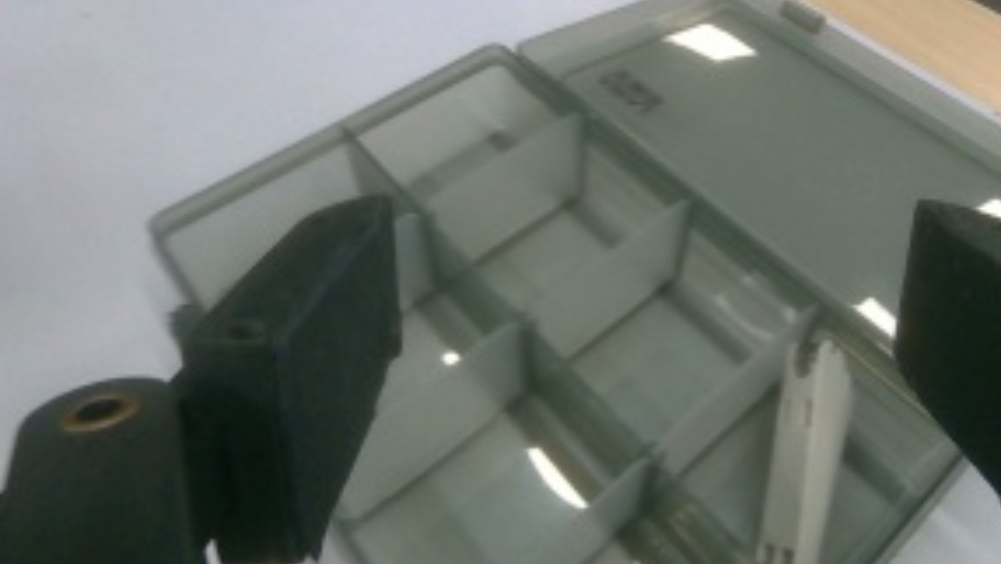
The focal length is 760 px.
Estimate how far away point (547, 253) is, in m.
0.27
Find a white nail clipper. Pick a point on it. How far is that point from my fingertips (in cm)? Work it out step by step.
Where the fingertips would meet: pixel (640, 236), depth ≈ 11.2 cm
White nail clipper: pixel (813, 404), depth ≈ 19.7 cm
Forward = object depth - fingertip depth = 19.7 - 11.2 = 8.5 cm
Right of the fingertips ≈ 5.2 cm
Down from the fingertips ≈ 4.9 cm
Total distance = √(forward² + right² + down²) = √(8.5² + 5.2² + 4.9²) = 11.1 cm
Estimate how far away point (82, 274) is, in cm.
25.5
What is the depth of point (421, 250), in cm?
23.2
